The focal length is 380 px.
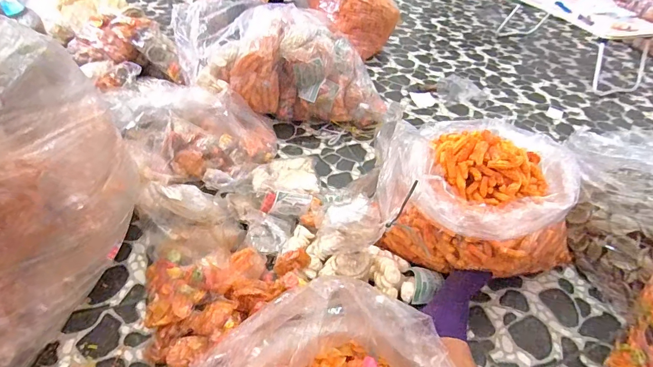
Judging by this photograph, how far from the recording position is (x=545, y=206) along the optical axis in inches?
27.63

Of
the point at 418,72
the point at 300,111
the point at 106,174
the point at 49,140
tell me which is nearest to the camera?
the point at 49,140

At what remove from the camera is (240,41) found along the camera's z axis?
1.103 metres

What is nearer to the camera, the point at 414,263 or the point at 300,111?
the point at 414,263

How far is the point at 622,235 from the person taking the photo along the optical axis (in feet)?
2.731

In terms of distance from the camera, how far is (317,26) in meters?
1.175

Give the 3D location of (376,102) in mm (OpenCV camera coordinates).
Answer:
(159, -261, 1221)

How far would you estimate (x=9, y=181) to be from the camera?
0.531 metres

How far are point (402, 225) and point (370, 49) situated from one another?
1064mm

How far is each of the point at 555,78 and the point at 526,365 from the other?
1416 millimetres

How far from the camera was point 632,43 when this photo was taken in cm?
193.8

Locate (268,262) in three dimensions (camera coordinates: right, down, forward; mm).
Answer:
(-130, 176, 847)

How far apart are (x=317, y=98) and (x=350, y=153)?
0.201 metres

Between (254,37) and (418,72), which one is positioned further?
(418,72)

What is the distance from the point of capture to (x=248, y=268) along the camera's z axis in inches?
30.85

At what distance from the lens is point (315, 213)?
2.916 feet

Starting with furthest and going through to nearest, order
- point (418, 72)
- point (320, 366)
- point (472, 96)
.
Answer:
point (418, 72) → point (472, 96) → point (320, 366)

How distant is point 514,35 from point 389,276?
1.808 metres

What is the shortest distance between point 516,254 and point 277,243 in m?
0.486

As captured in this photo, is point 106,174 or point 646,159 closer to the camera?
point 106,174

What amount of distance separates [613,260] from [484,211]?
40.7 cm

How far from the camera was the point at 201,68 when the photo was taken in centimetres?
112.4

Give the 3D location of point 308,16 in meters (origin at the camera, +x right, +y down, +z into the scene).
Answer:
(-0.056, -0.530, 1.208)
